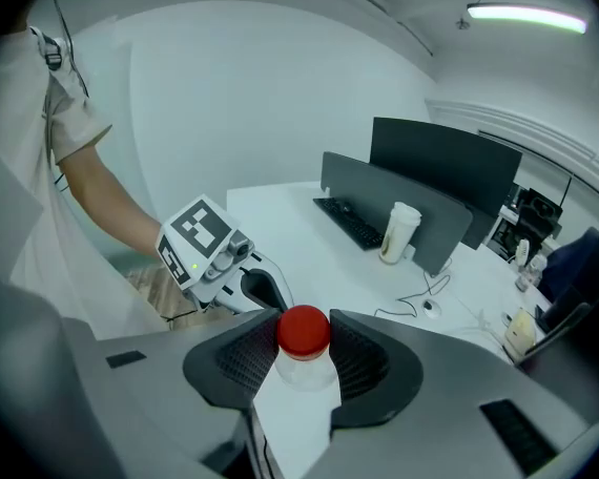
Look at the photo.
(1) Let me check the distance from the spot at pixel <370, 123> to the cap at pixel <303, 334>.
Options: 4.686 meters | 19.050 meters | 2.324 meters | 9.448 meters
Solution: 2.324 meters
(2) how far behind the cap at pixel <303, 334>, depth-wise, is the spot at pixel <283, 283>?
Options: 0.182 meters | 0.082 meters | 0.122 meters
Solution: 0.122 meters
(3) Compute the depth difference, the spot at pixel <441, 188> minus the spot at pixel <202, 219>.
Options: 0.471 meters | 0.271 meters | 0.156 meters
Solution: 0.271 meters
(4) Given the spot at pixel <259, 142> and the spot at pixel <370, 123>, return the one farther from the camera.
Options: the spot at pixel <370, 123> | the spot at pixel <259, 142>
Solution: the spot at pixel <370, 123>
